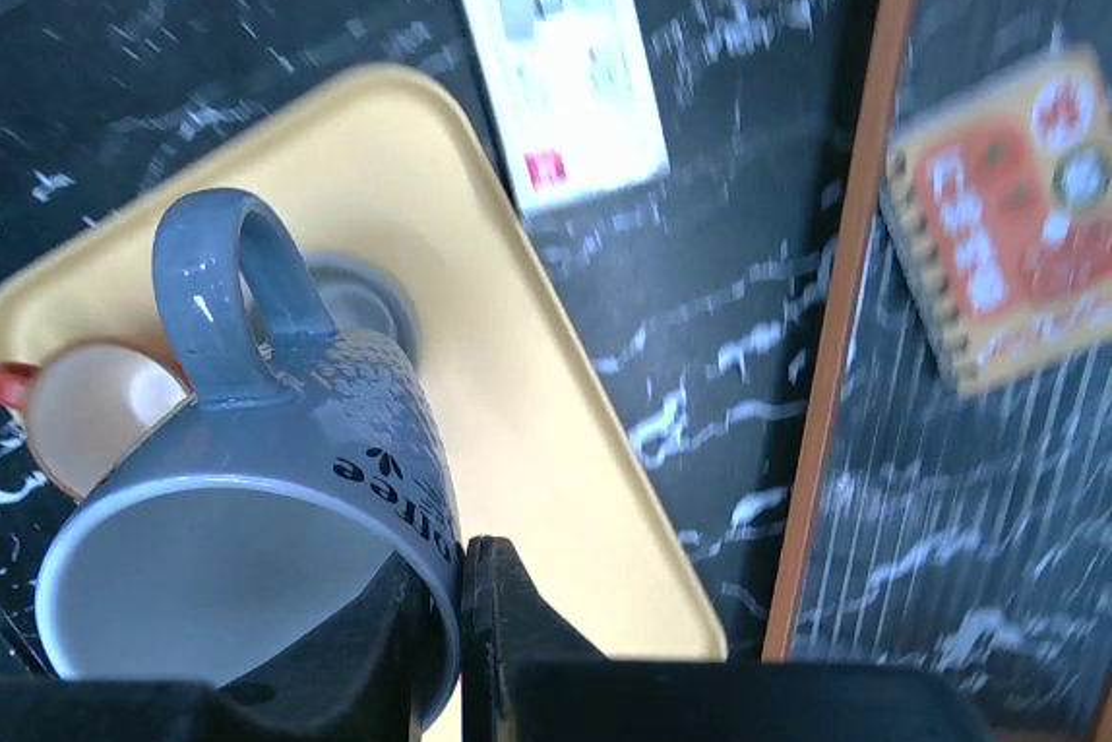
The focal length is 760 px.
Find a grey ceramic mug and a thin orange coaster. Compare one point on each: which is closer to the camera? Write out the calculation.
Grey ceramic mug: at (283, 401), depth ≈ 12.7 cm
Thin orange coaster: at (998, 194), depth ≈ 28.3 cm
Depths: 12.7 < 28.3
Closer to the camera: grey ceramic mug
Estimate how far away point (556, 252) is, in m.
0.307
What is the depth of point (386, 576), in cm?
11.6
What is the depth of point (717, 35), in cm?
28.3
